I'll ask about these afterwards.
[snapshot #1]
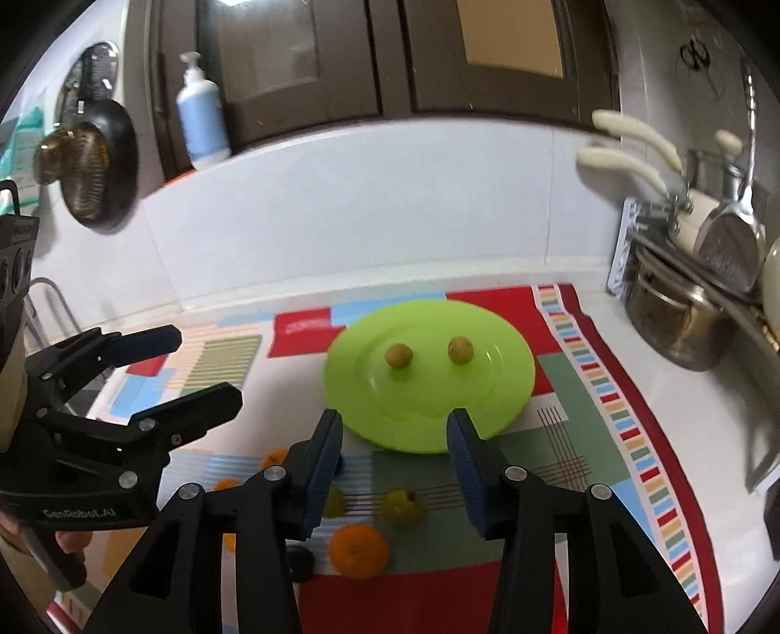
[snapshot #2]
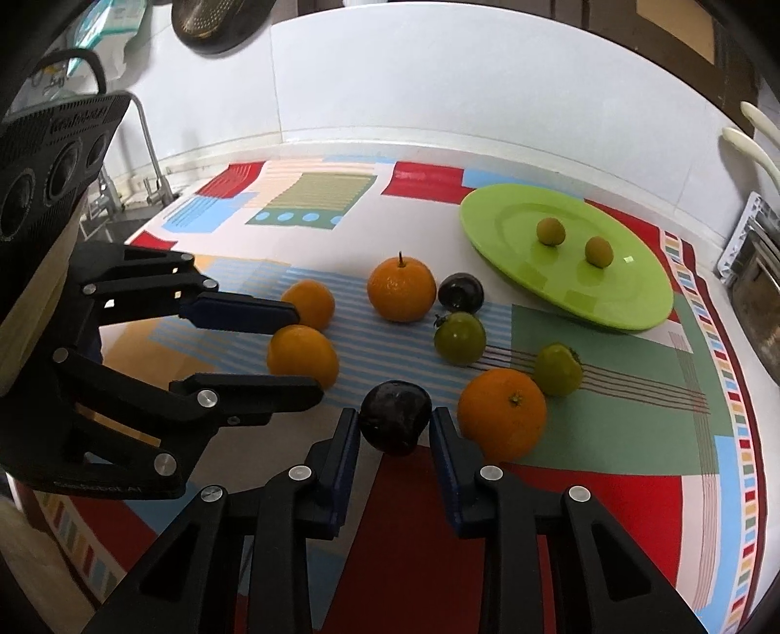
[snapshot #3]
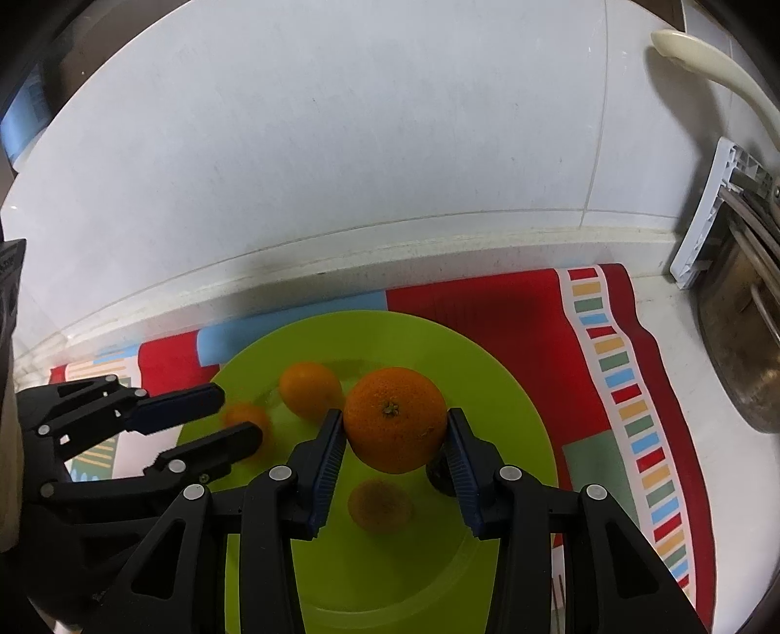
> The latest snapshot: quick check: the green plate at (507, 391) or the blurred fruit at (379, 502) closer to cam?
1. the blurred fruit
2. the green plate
1.
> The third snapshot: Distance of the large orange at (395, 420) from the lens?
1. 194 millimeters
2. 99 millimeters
2.
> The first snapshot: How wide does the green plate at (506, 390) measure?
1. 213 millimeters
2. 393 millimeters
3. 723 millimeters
1.
